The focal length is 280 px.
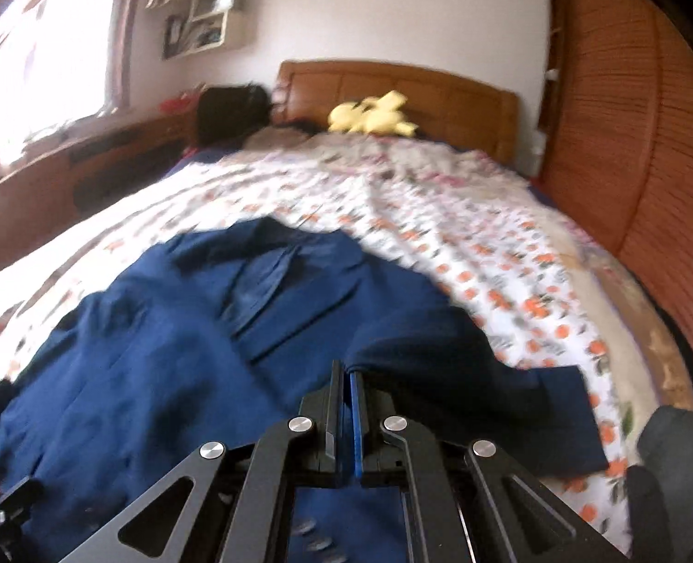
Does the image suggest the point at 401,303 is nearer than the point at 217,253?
Yes

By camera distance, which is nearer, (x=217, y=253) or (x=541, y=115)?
(x=217, y=253)

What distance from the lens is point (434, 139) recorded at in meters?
1.319

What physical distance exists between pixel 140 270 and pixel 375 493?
0.395 m

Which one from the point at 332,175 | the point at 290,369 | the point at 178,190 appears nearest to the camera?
the point at 290,369

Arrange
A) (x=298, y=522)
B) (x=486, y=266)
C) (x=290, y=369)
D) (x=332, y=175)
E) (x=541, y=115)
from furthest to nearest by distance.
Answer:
1. (x=541, y=115)
2. (x=332, y=175)
3. (x=486, y=266)
4. (x=290, y=369)
5. (x=298, y=522)

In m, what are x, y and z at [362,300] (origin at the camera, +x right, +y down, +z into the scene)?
(0.019, 0.022, 0.338)

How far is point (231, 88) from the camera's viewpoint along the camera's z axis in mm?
1047

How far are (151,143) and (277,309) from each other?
5.022ft

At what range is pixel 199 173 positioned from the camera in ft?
2.861

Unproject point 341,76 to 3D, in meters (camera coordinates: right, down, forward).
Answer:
(-0.031, -1.237, 1.387)

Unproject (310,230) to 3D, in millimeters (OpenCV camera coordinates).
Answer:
(-66, -94, 512)

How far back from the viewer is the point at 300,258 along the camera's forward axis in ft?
1.325

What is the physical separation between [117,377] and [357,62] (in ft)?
6.042

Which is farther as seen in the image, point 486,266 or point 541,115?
point 541,115

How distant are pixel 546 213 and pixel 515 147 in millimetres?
1062

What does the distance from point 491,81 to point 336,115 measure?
993 mm

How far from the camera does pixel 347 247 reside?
1.332 ft

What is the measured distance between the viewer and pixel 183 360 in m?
0.237

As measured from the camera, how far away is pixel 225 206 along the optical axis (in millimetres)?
585

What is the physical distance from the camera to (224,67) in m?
1.493

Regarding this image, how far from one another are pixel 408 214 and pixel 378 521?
22.91 inches

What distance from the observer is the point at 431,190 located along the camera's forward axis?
2.572 feet
